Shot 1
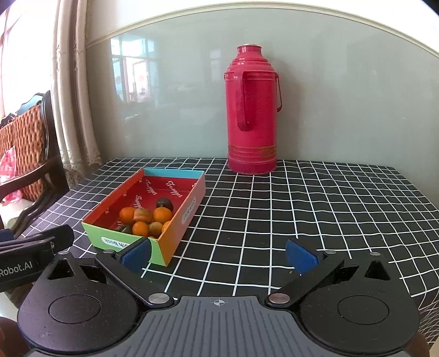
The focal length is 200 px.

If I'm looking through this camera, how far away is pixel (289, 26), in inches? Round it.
~18 inches
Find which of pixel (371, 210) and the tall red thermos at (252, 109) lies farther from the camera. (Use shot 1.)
the tall red thermos at (252, 109)
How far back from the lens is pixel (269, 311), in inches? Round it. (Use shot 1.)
~2 inches
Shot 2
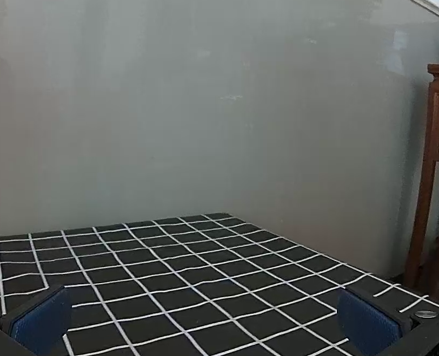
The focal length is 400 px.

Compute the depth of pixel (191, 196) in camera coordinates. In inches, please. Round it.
~26 inches
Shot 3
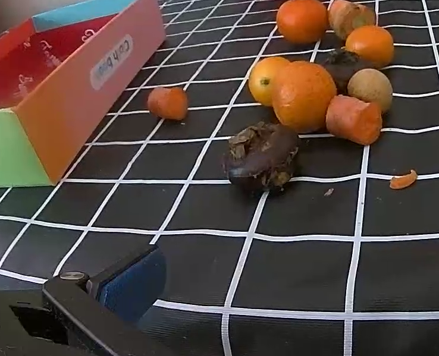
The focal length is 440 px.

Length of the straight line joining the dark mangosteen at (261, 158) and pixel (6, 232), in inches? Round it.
~6 inches
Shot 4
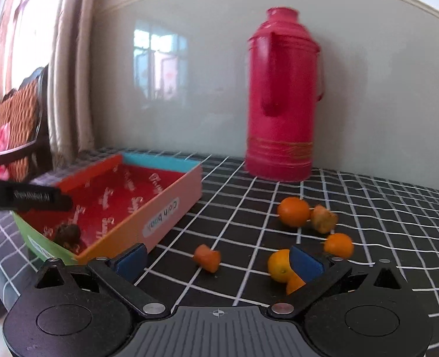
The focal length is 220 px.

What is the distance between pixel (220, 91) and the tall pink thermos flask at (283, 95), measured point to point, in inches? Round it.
~9 inches
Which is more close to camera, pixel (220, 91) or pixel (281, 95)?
pixel (281, 95)
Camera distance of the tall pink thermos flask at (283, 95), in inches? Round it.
~14 inches
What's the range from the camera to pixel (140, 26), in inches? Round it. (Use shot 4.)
~21 inches
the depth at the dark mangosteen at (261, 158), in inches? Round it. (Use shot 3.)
~8 inches
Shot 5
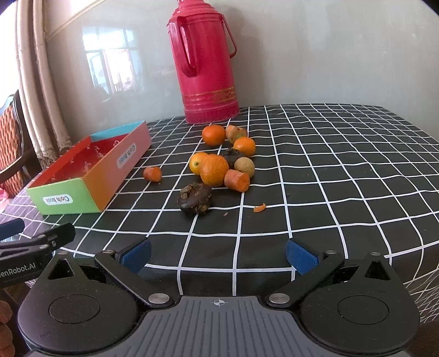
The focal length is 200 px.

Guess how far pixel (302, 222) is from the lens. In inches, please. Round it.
~7 inches
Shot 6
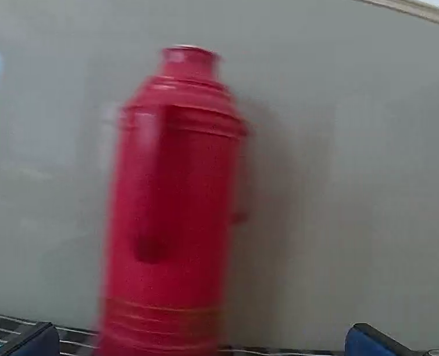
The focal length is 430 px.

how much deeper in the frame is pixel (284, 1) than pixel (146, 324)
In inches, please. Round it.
~7 inches
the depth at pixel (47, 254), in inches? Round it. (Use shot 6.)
~22 inches
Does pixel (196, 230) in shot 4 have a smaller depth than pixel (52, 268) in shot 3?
no
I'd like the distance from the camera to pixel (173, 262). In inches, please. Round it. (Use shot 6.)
~17 inches
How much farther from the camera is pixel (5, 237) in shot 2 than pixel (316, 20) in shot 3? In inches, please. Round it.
6 inches
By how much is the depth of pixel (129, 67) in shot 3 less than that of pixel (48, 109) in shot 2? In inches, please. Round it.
6 inches
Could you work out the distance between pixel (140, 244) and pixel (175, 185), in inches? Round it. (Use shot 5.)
~7 inches
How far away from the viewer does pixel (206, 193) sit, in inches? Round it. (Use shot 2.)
~27 inches
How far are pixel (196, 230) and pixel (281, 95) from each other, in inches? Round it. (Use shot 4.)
~11 inches
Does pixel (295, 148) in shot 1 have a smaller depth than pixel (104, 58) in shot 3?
no
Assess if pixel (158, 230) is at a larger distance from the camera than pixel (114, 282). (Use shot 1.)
yes
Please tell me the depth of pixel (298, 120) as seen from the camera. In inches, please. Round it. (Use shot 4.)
~15 inches
